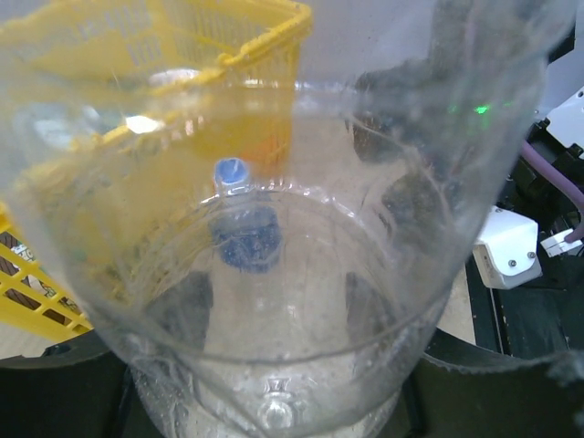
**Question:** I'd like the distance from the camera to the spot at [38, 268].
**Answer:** approximately 29.0 cm

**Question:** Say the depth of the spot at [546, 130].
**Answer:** approximately 36.6 cm

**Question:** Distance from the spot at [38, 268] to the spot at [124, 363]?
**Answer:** approximately 28.1 cm

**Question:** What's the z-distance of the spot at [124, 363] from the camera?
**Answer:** approximately 7.3 cm

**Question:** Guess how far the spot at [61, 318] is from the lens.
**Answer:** approximately 34.2 cm

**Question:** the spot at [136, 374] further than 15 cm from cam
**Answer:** nope

